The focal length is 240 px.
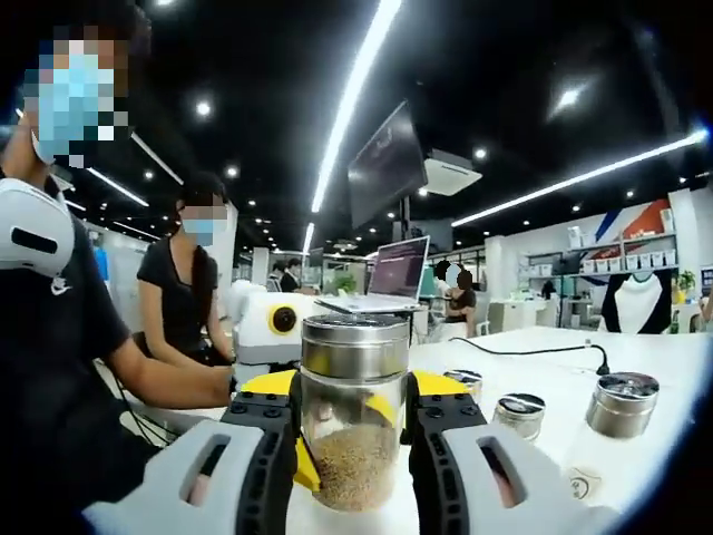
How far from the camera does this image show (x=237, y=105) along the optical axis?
2063mm

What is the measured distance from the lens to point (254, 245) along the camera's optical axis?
5.933 meters

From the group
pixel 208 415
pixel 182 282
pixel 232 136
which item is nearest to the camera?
pixel 208 415

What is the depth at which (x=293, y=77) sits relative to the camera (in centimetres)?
176.7

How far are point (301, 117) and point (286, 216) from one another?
11.548 ft

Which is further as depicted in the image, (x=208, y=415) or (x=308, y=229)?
(x=308, y=229)

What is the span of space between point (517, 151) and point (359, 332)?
375.9cm

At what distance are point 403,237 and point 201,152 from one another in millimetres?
3723

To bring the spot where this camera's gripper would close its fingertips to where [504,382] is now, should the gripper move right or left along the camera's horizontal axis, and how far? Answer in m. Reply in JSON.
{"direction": "right", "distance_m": 0.272}

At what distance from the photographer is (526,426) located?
0.336 ft

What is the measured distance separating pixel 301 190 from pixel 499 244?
4708 millimetres

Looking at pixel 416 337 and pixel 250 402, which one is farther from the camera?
pixel 416 337

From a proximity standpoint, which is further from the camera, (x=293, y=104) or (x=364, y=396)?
(x=293, y=104)

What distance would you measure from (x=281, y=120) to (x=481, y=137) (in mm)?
2628

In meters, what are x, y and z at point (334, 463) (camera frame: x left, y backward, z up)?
(0.010, -0.085, -0.095)

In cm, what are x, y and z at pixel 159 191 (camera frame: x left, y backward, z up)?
(417.8, -355.8, 164.0)

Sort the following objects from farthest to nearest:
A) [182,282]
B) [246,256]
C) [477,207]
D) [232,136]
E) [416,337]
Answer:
[246,256] → [477,207] → [232,136] → [416,337] → [182,282]

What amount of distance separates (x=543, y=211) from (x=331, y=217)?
16.569 ft

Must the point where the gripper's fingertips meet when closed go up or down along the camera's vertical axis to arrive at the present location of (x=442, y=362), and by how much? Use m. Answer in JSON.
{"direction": "down", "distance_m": 0.174}

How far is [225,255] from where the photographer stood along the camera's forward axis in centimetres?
468.0

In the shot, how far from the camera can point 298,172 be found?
3733 mm

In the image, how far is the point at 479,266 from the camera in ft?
17.534

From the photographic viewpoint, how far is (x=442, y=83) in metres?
1.748

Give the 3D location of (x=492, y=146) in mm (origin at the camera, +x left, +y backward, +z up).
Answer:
(-1944, -2563, 1698)

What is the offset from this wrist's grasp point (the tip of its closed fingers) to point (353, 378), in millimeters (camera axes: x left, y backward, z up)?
(12, 44, 13)

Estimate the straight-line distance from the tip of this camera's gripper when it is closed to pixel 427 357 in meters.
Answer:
0.499

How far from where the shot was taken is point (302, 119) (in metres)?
2.466
